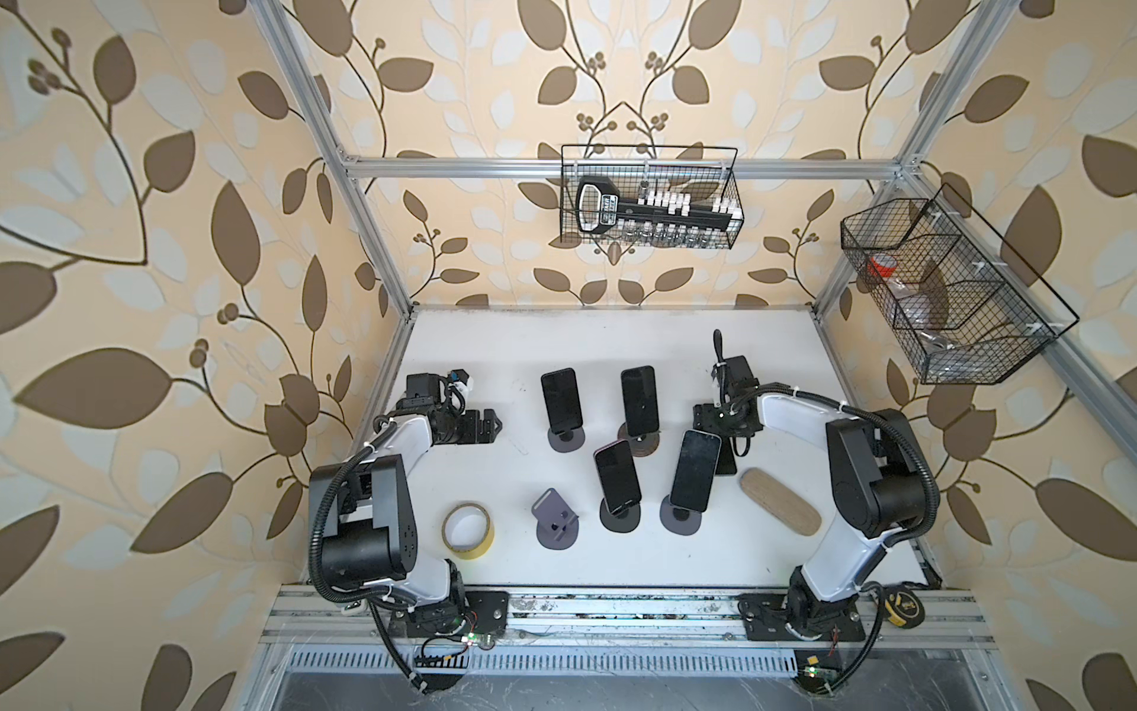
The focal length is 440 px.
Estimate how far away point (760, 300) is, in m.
1.243
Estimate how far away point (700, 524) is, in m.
0.858
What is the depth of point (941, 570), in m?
0.840
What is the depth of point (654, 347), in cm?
113.3
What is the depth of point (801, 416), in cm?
60.8
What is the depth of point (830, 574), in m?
0.604
